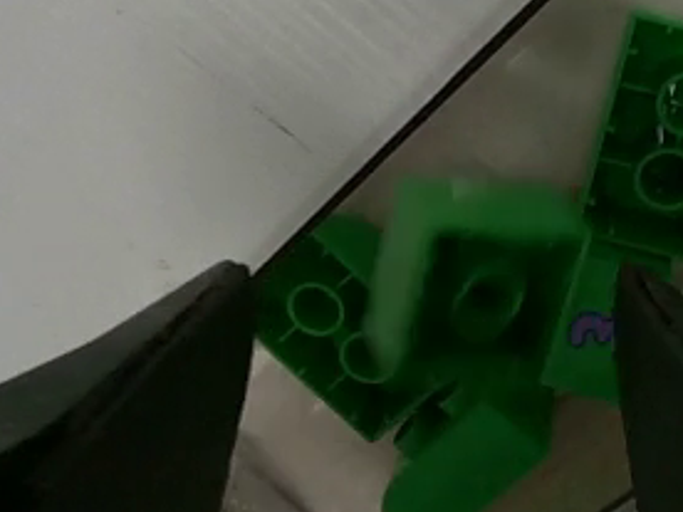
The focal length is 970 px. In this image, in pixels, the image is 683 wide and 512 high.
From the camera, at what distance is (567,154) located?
0.212 m

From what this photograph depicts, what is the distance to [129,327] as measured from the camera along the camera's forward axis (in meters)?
0.119

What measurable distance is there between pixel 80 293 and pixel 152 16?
8.0 cm

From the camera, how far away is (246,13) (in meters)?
0.219

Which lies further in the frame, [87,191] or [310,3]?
[87,191]

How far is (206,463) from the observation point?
0.127 meters

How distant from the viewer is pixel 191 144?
0.238 metres

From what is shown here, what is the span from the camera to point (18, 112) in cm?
24.7

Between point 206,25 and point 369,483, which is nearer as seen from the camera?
point 206,25

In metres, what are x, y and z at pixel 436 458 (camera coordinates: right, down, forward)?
(0.021, 0.044, 0.215)

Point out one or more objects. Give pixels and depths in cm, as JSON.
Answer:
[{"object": "blurred green brick", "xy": [468, 288], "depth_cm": 20.0}]

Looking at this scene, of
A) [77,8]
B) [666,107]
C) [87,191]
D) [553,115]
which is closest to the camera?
[666,107]

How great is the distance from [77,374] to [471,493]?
0.133 meters

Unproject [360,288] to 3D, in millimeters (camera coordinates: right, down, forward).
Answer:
(5, 7, 220)

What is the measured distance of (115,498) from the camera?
0.097 metres

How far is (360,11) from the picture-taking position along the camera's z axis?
21.2 centimetres

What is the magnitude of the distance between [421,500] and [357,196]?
7.1cm
